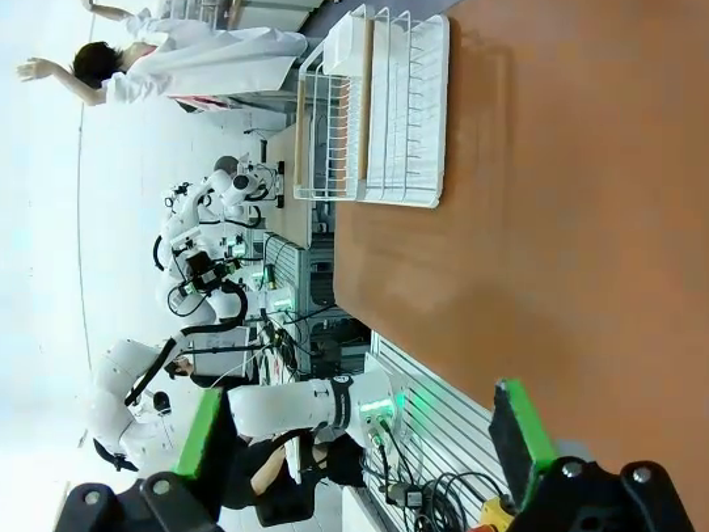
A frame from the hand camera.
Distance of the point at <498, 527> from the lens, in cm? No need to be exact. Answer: 63 cm
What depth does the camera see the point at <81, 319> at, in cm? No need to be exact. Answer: 340 cm
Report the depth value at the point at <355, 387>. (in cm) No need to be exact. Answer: 111 cm
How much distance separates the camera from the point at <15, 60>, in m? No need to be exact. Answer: 2.93 m
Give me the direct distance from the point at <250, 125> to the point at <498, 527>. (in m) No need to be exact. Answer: 3.70 m
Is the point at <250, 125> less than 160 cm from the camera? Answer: no
